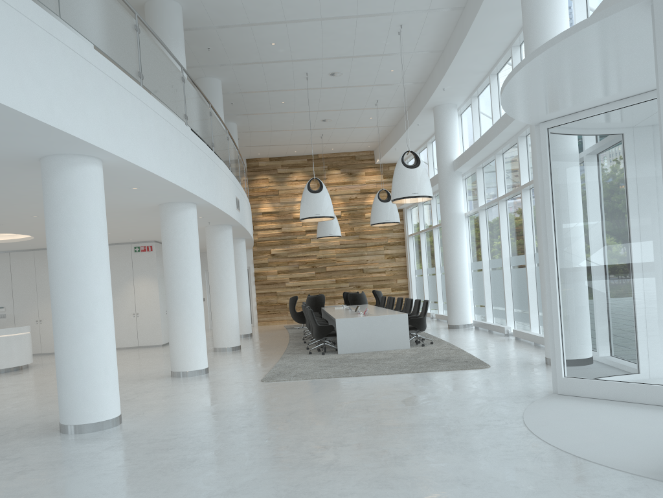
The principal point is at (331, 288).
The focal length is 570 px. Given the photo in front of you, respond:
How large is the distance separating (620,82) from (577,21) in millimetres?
4069

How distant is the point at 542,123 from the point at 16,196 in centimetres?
745

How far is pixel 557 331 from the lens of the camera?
6.56 meters

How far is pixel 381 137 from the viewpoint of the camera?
69.3 ft

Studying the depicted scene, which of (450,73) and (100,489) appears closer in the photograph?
(100,489)

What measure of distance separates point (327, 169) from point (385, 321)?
41.0ft

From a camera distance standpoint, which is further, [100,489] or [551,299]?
[551,299]

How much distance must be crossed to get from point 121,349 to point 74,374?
432 inches

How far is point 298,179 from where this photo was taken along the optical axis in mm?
23003

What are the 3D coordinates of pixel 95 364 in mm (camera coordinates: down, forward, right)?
(843, 6439, -2646)

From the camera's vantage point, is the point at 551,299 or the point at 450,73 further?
the point at 450,73

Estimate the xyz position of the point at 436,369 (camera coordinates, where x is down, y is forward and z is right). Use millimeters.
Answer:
(1263, 8954, 1631)

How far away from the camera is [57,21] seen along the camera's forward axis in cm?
554

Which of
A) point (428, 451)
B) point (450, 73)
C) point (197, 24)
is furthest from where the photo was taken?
point (450, 73)

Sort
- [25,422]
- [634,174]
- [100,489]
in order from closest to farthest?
[100,489] → [634,174] → [25,422]

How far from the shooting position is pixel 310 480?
4.30 m

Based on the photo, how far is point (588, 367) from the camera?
635 centimetres

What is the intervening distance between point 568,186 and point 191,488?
499cm

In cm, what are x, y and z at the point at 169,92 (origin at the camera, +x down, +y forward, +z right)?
(-297, 869, -246)

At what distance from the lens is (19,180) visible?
7.53m

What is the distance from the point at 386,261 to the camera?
23.2 metres

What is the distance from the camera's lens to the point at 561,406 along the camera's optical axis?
19.7 ft

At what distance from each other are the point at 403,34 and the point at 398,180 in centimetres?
329
